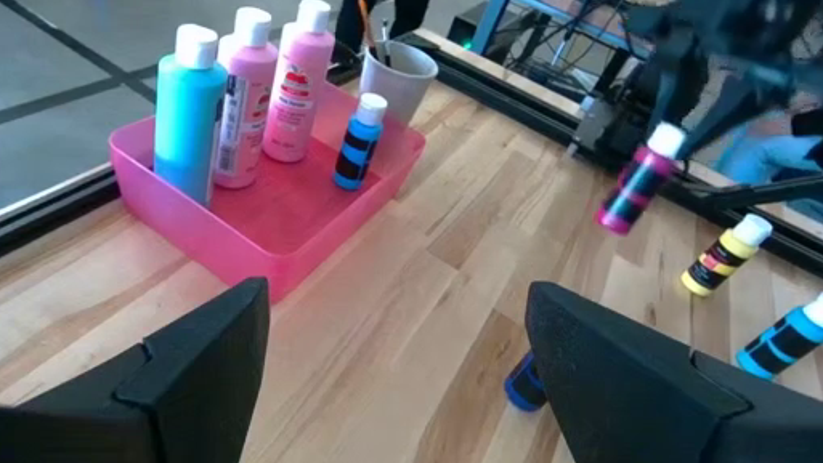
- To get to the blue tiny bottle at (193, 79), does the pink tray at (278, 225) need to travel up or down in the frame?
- Up.
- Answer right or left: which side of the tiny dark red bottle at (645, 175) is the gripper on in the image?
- Left.
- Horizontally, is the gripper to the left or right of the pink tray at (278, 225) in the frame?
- Right.
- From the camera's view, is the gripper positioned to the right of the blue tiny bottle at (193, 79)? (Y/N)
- Y.
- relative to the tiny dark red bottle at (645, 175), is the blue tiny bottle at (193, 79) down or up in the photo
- Up.
